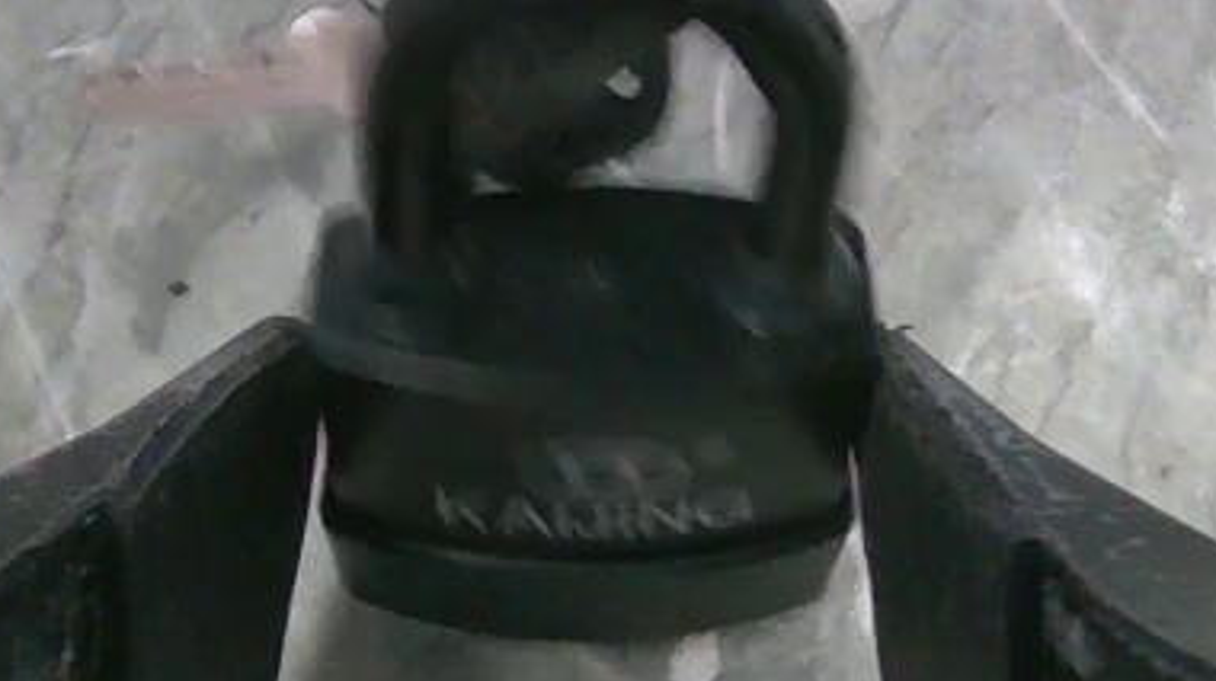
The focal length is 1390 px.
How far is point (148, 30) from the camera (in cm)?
18.0
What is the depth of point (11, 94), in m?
0.173
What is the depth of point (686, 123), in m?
0.194
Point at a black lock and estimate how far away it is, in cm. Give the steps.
Location: (596, 343)
Edge pixels: (315, 279), (868, 279)
Size in the image = 868 - 315 = 553 px
Actual size: about 5.4 cm
Distance from the camera = focal length * actual size / size in the image = 1390 * 5.4 / 553 = 13.6 cm
